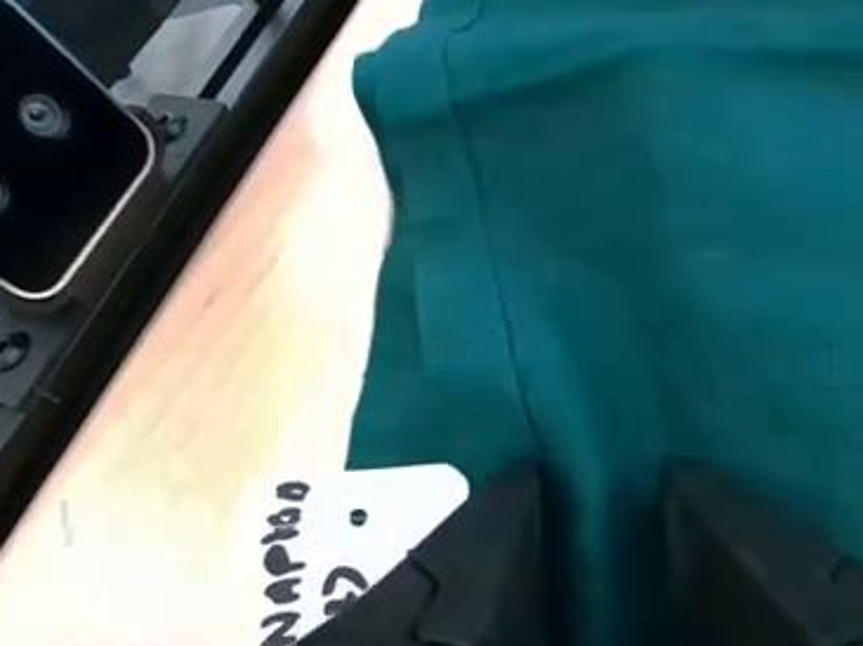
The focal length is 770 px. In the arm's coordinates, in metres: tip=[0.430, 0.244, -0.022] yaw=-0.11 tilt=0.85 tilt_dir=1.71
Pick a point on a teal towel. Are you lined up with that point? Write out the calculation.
Teal towel: pixel (850, 194)
Going straight down, the gripper lands at: (615, 495)
Error right in the picture ~ 0.038 m
Error up in the picture ~ 0.041 m
Picture right, in the arm's axes = (cos(yaw), sin(yaw)) = (cos(-0.11), sin(-0.11)) = (0.994, -0.110)
Picture up, in the arm's axes = (-sin(yaw), cos(yaw)) = (0.110, 0.994)
Move = error right * picture right + error up * picture up = 0.038 * (0.994, -0.110) + 0.041 * (0.110, 0.994) = (0.042, 0.037) m
Target = tip + move = (0.430, 0.244) + (0.042, 0.037) = (0.472, 0.281) m
Distance to move = sqrt(0.042**2 + 0.037**2) = 0.056 m
Lined up (within 0.02 m)? 0.056 >= 0.02, so no
